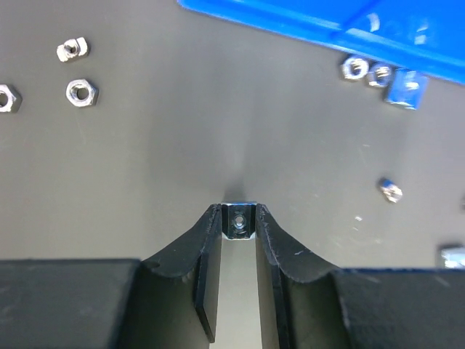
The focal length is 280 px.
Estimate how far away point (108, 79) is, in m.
0.15
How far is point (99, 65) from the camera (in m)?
0.15
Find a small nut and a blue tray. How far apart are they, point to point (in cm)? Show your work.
Small nut: at (10, 98), depth ~ 14.0 cm
Blue tray: at (330, 23), depth ~ 14.1 cm
Offset across the image ~ 16.4 cm
Depth offset = 14.1 - 14.0 = 0.1 cm
Total distance = sqrt(offset across the image**2 + depth offset**2) = sqrt(16.4**2 + 0.1**2) = 16.4 cm
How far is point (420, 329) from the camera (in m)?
0.03
